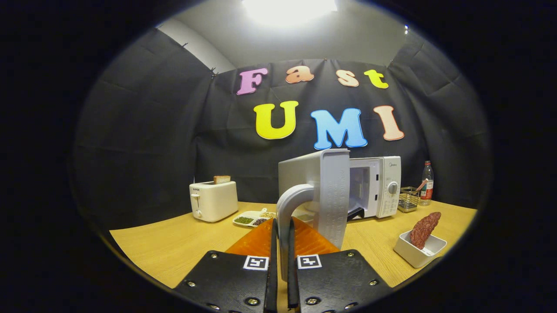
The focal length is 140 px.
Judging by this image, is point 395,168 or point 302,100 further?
point 302,100

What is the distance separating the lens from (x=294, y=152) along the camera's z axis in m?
0.863

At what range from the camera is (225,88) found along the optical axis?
97.7cm

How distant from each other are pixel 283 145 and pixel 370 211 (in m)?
0.647

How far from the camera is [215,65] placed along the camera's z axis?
1.331 meters

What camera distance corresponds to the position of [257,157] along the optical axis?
89.1cm

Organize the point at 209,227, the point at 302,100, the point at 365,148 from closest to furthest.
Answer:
1. the point at 209,227
2. the point at 365,148
3. the point at 302,100

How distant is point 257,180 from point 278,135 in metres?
0.346

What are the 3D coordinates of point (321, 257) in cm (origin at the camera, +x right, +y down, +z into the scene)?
(2.3, 6.6, 6.5)

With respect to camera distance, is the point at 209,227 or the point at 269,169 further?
the point at 269,169

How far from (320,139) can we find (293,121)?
218 mm

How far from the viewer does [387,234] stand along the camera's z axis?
0.262m

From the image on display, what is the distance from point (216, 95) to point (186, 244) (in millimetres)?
1175

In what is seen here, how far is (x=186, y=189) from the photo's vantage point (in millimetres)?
783

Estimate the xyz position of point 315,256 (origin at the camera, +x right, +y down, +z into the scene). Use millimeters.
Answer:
(20, 66, 67)

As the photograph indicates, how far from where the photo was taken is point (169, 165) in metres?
0.666

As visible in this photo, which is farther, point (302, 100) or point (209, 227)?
point (302, 100)

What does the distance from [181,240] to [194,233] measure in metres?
0.066

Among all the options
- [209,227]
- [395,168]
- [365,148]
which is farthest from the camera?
[365,148]

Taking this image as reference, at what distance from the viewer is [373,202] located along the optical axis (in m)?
0.379

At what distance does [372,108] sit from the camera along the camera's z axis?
77.8 cm

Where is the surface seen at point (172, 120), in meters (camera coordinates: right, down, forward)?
(-0.709, -0.303, 0.671)

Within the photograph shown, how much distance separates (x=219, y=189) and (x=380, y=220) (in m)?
0.599
